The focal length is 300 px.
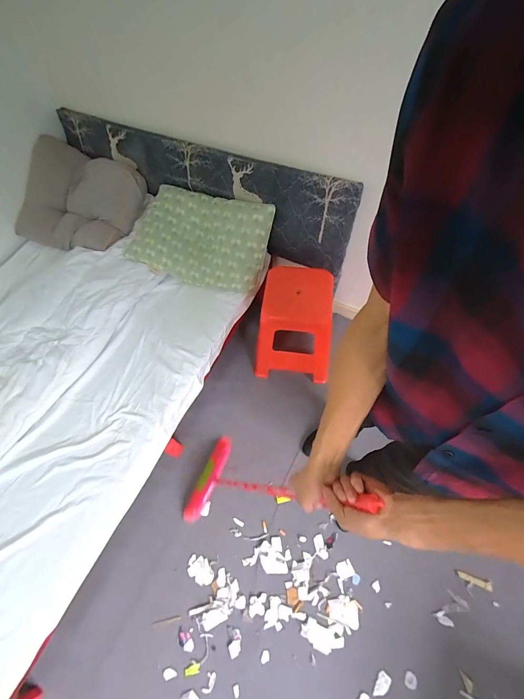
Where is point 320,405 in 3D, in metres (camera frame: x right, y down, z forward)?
(0.277, 0.264, 1.407)

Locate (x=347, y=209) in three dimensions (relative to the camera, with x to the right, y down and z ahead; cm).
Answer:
(31.4, -51.4, 109.4)

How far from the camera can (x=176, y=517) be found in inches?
47.29

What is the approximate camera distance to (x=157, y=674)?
1006 mm

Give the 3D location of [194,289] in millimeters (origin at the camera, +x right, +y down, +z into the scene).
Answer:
(-302, -269, 1343)

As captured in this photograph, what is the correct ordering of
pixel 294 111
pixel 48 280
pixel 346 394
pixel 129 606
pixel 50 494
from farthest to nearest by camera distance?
1. pixel 48 280
2. pixel 129 606
3. pixel 50 494
4. pixel 294 111
5. pixel 346 394

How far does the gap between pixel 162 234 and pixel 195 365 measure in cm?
61.7

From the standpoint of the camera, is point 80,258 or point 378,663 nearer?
point 378,663

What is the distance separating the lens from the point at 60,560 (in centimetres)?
90.8

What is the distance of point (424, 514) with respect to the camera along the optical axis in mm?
384

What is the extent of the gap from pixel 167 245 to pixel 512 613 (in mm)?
1944

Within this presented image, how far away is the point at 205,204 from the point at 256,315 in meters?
0.557

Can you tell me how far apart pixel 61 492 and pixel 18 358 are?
537 millimetres

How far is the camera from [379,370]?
1.435ft

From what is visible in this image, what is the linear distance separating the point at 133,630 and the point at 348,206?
1.694 meters

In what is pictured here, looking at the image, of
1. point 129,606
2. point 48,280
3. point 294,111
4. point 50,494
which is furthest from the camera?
point 48,280

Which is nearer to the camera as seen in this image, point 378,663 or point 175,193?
point 378,663

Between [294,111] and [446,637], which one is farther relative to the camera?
[446,637]

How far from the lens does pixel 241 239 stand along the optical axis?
1221 millimetres

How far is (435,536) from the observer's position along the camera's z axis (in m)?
0.367

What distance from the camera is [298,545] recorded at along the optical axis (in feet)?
3.884

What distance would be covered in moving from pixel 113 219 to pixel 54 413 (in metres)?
0.966

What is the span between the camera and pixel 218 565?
1150 mm
